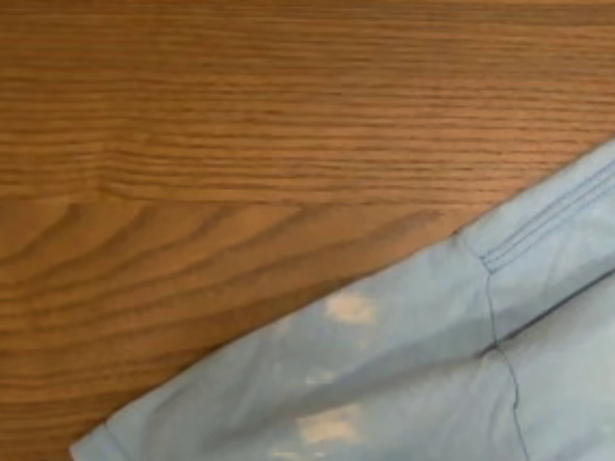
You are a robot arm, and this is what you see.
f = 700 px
the point at [108, 156] range from camera:
30.7 centimetres
distance the point at [301, 143] to the point at [387, 378]:
10.4 centimetres
real distance the point at [285, 93] to the point at [365, 436]:
14.6 centimetres
camera range to the point at [301, 143]:
29.9 centimetres
depth reading for the point at [387, 378]:
28.0 centimetres
the point at [11, 438]–the point at [108, 156] distance:
11.9 centimetres
depth at the point at [365, 436]:
27.8 centimetres
the point at [85, 347] z-depth:
29.5 centimetres
